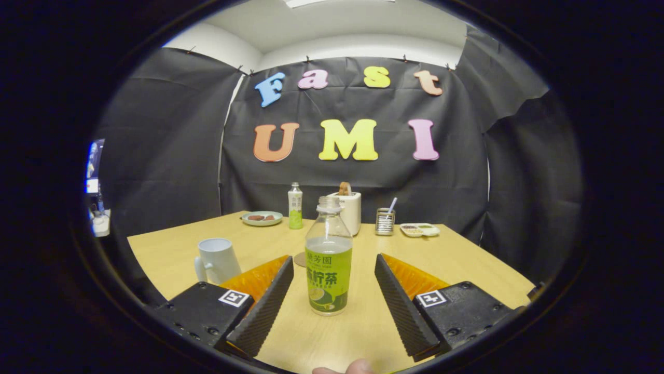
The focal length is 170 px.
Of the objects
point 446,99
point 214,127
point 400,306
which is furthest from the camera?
point 214,127

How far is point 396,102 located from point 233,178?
121.5 centimetres

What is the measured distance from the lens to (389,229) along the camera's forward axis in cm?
61.3

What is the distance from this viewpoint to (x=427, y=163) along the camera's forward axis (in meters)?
0.827

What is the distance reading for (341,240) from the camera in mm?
183

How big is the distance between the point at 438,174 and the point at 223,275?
3.324 ft

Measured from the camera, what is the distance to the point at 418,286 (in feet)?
0.278

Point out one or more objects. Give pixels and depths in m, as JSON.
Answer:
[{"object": "table", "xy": [466, 259], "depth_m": 0.308}, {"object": "uncapped bottle", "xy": [328, 259], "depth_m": 0.172}]

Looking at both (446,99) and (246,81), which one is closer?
(446,99)

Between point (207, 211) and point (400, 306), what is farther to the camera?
point (207, 211)

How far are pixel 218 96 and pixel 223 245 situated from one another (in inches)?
52.02

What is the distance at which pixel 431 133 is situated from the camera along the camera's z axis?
81.4 cm

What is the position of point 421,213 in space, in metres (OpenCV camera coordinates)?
(0.467, 0.148, 0.832)

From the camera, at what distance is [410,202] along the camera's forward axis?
84.9 centimetres

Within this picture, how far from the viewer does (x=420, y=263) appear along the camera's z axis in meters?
0.352

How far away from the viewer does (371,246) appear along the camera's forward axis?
508 millimetres

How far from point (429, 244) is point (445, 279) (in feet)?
0.765

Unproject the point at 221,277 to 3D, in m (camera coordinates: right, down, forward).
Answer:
(-0.216, 0.186, 0.212)
